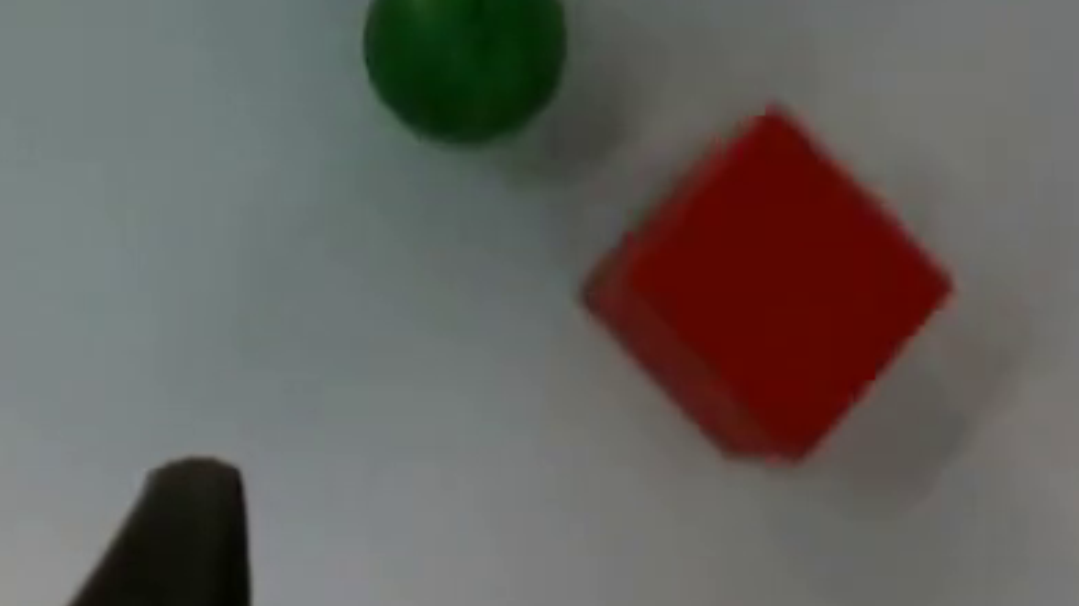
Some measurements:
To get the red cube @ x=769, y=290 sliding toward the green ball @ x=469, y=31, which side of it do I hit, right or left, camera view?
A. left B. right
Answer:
B
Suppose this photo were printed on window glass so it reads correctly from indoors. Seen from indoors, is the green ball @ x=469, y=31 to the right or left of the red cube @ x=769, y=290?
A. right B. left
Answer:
B
